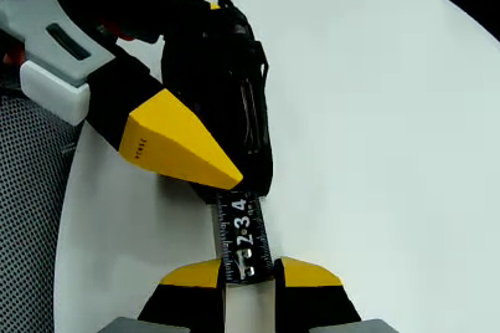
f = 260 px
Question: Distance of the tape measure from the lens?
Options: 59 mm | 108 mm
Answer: 108 mm

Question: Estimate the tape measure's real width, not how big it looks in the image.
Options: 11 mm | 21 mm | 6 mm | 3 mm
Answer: 21 mm

